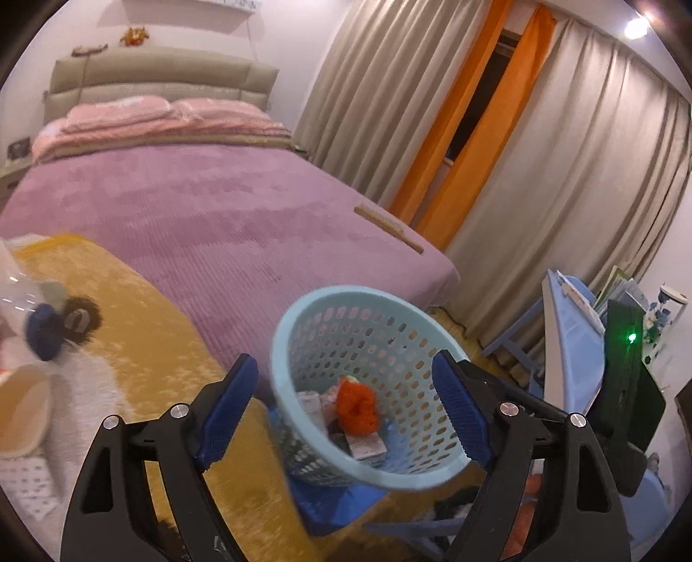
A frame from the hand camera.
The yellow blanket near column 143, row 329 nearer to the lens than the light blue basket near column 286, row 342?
Yes.
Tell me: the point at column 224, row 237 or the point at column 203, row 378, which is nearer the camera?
point at column 203, row 378
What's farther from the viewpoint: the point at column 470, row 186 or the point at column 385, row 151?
point at column 385, row 151
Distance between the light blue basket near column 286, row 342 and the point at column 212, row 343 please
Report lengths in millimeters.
222
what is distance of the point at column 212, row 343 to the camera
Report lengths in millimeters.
391
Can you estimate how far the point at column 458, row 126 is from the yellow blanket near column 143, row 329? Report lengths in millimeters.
1942
